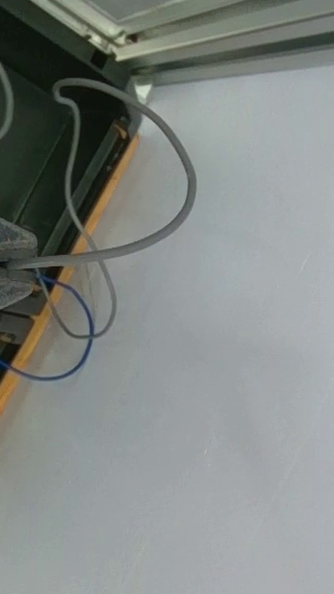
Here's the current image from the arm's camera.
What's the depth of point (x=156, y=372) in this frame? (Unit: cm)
Roughly 29 cm.
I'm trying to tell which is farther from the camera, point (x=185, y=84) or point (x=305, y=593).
Point (x=185, y=84).
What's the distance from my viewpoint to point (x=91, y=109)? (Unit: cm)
Roughly 35 cm.
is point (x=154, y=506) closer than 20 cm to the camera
No.
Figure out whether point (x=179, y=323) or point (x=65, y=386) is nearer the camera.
Point (x=179, y=323).
